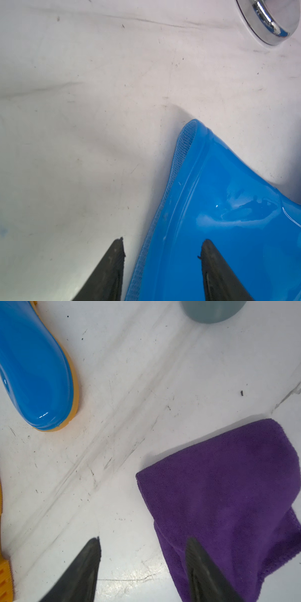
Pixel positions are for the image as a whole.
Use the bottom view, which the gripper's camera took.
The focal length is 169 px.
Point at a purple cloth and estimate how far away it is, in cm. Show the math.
Pixel: (221, 488)
Edge pixels: (160, 546), (297, 496)
Size in the image = √((297 − 160)² + (546 − 496)²) = 146 px
Real size ≈ 13.8 cm
Depth = focal length × real size / size in the image = 169 × 13.8 / 146 = 16.0 cm
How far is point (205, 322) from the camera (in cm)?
18.8
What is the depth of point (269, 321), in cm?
18.2
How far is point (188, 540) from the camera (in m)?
0.098
